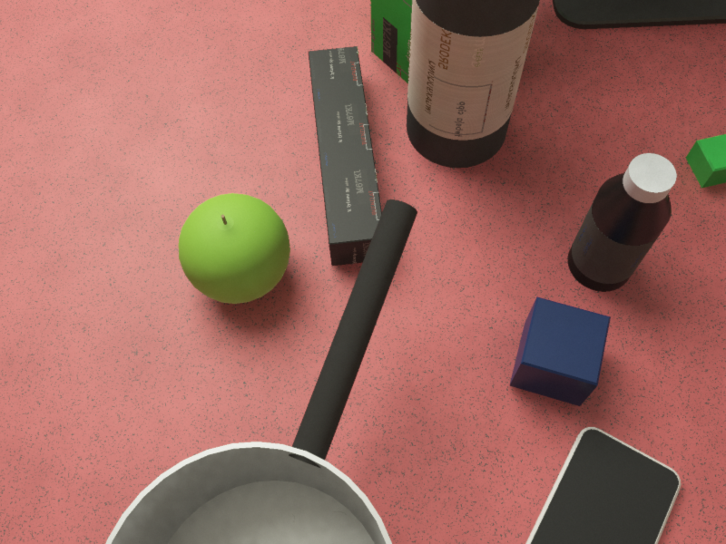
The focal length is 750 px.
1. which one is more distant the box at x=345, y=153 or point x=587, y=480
The box at x=345, y=153.
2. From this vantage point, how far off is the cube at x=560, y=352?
Around 20.0 inches.
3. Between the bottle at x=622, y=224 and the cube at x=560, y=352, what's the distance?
Around 3.8 inches.
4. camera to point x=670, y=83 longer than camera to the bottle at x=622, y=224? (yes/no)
Yes.
